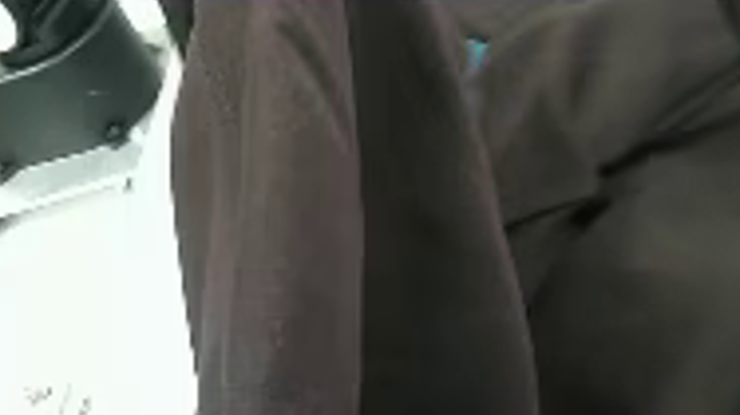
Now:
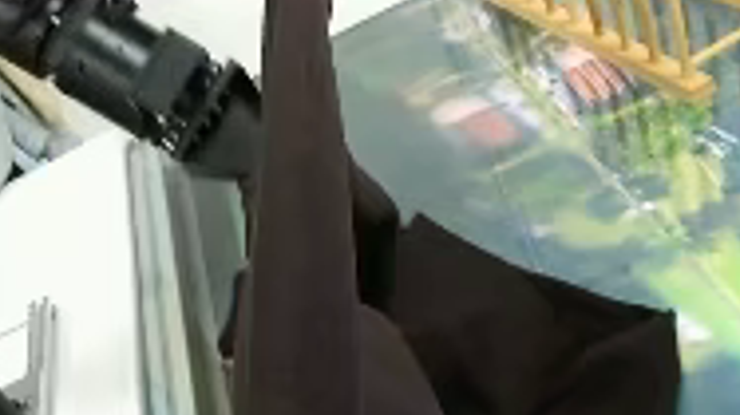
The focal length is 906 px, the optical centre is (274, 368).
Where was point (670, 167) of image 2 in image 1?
out of view
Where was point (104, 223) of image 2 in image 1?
out of view
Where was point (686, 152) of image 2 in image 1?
out of view
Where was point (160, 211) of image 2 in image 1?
out of view
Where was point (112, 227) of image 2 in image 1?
out of view
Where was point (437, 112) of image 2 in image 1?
out of view
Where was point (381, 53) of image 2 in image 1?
out of view
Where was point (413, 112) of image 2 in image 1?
out of view
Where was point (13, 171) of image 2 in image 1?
out of view
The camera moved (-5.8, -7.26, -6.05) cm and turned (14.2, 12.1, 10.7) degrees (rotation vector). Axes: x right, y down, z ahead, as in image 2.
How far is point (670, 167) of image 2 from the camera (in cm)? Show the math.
Match in image 1: out of view, so can't triangulate
Depth ≈ 66.3 cm
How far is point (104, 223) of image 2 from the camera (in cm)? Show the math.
Match in image 1: out of view, so can't triangulate
Depth ≈ 100.4 cm
